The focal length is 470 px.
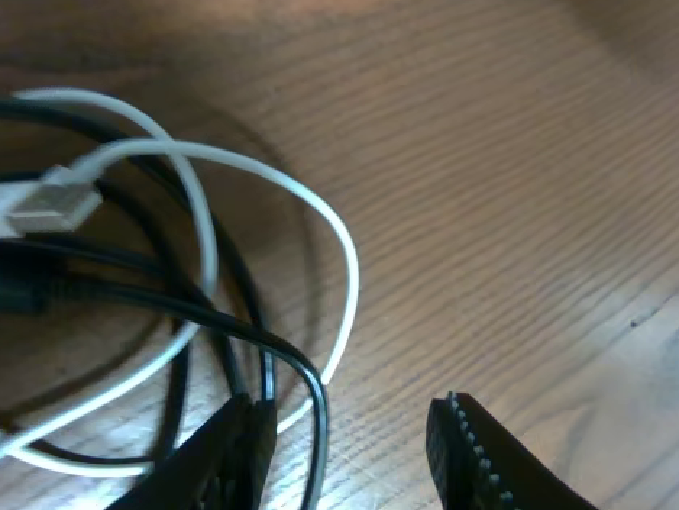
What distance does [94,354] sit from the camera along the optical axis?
12.4 cm

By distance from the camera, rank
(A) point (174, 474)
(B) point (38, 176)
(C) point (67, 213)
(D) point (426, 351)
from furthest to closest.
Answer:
1. (D) point (426, 351)
2. (B) point (38, 176)
3. (C) point (67, 213)
4. (A) point (174, 474)

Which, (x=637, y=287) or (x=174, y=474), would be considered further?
(x=637, y=287)

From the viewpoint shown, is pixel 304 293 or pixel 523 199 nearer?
pixel 304 293

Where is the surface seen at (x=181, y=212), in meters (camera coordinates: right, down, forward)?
(-0.044, -0.012, 0.132)

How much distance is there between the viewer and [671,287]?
22.7 centimetres

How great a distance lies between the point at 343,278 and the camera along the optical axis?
0.502 ft

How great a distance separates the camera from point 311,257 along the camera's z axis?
0.148 meters

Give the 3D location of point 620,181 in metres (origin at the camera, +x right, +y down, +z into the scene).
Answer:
(0.128, -0.033, 0.209)

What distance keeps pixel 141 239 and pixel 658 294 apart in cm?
23.0

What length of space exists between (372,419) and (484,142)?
10.9 centimetres

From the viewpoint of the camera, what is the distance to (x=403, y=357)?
0.163m

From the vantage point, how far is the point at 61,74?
0.393ft

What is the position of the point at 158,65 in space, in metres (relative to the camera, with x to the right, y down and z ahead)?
(-0.049, -0.051, 0.129)

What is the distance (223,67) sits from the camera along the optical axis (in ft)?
0.447

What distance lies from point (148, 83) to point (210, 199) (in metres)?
0.035

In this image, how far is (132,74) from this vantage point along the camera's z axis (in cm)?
12.6

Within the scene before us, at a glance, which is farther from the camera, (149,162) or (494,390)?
(494,390)

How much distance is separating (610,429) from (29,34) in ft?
0.846

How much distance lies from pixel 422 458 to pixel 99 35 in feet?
0.541

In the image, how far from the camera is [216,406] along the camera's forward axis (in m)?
0.137

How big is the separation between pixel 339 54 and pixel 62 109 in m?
0.082

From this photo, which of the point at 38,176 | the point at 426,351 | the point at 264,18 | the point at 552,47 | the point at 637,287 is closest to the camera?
the point at 38,176
